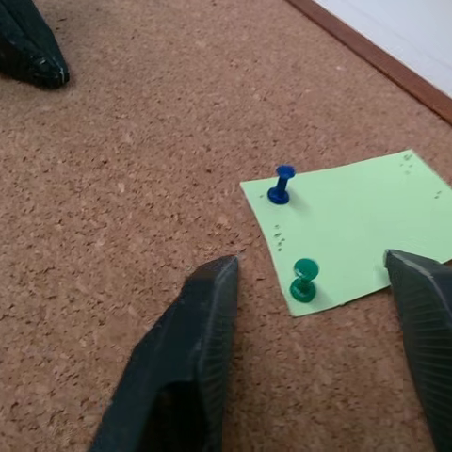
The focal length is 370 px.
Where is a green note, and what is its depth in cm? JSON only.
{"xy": [378, 221], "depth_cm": 13.0}
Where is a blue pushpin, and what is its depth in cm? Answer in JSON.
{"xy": [282, 183], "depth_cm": 12.3}
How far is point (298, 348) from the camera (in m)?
0.097
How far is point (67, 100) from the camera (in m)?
0.145
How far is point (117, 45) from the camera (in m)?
0.177
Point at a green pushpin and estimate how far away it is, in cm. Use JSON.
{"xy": [303, 278], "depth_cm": 9.8}
